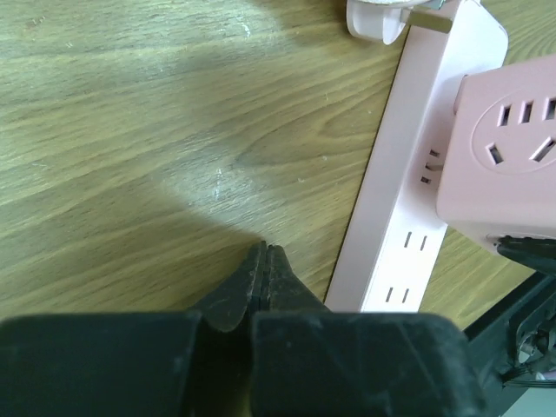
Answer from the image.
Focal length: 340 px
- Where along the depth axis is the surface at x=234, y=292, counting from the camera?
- Roughly 91 mm.
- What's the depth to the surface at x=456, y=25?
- Roughly 144 mm.
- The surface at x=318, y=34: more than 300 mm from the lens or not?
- No.
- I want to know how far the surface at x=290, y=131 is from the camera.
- Roughly 145 mm.
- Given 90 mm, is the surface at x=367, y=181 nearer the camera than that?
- No.
